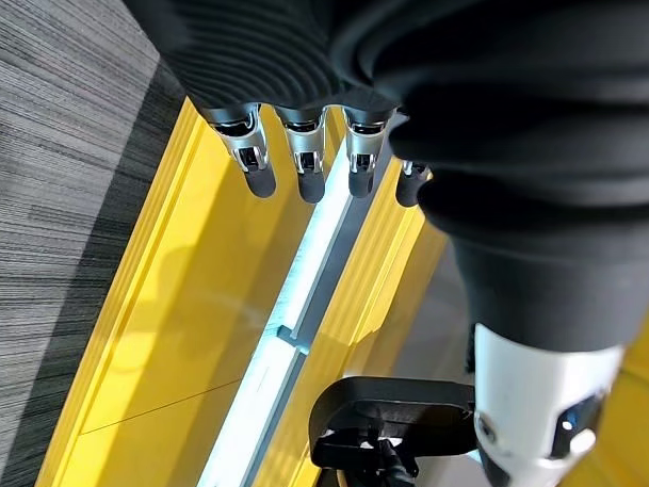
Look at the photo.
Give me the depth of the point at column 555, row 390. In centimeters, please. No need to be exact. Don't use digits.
Six centimetres

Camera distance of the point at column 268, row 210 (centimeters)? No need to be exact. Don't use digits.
Sixty-one centimetres

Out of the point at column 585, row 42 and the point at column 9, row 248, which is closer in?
The point at column 585, row 42

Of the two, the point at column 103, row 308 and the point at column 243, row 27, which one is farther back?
The point at column 103, row 308

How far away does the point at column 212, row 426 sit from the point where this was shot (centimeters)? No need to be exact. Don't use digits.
Sixty-five centimetres

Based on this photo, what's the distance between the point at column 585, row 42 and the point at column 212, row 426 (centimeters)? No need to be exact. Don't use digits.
Seventy-seven centimetres

